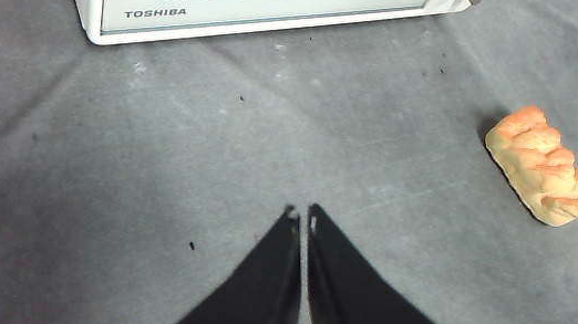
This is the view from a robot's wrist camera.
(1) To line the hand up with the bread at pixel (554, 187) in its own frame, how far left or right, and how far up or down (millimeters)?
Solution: You'd move 203 millimeters right and 140 millimeters down.
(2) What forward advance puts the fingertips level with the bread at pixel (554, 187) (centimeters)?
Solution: Approx. 24.7 centimeters.
